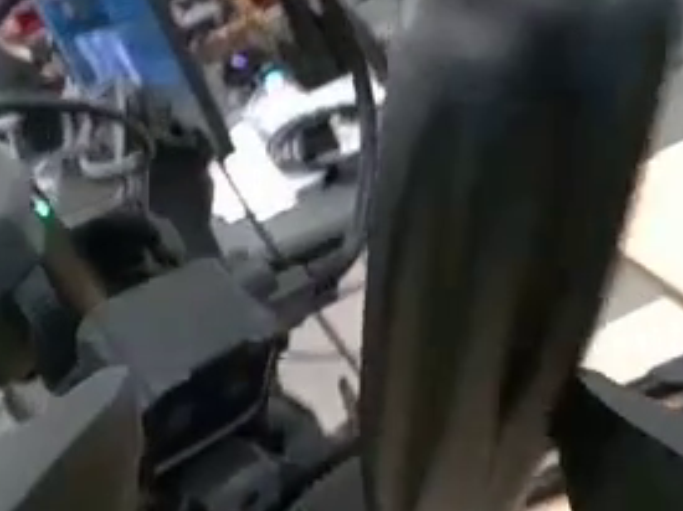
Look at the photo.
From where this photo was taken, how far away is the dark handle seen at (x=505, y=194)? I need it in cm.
7.6
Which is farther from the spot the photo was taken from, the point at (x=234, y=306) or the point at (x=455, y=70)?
point at (x=234, y=306)
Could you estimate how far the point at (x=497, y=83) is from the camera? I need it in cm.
7.1
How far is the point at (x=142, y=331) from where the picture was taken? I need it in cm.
21.2
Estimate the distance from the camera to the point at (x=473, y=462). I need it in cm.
10.1
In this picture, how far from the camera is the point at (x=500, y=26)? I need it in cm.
7.0
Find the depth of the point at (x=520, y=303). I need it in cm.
8.4
